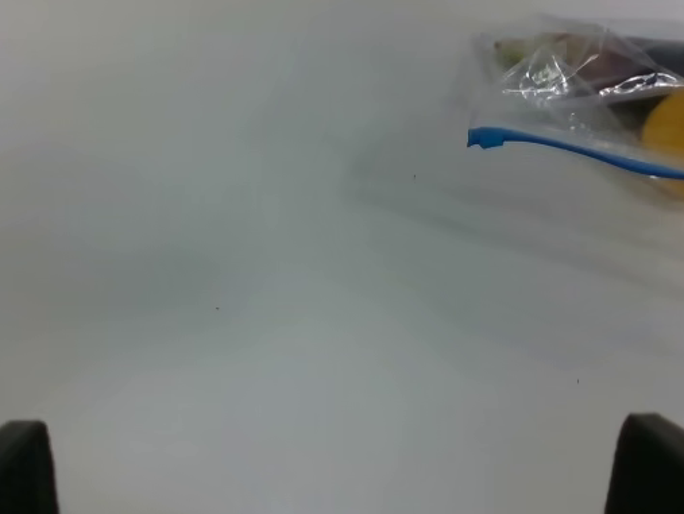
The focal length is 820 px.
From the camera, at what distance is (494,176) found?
415 mm

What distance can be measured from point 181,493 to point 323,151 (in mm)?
187

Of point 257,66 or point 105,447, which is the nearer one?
point 105,447

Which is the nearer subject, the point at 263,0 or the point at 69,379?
the point at 69,379

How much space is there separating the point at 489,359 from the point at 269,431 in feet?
0.324

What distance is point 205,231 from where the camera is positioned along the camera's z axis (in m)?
0.383

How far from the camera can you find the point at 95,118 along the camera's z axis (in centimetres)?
42.3

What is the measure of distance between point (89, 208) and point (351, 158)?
0.429 feet

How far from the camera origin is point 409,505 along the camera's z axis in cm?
31.2

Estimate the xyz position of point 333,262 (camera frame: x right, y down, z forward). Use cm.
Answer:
(-0.4, 0.2, 37.7)

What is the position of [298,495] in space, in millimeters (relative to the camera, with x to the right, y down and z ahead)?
(-16, 91, 311)

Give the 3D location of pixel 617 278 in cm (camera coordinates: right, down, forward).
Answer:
(12.5, 1.0, 38.2)

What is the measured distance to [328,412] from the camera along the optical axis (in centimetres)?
33.3

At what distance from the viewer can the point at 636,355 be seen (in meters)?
0.358

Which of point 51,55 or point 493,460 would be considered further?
point 51,55

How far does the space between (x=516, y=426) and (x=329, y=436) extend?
7.5 cm

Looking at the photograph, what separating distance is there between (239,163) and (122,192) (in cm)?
5.9

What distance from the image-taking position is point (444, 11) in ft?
1.612

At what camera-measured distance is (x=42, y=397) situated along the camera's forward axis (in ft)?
1.076

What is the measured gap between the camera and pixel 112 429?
1.055 ft

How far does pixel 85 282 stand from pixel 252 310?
0.251ft
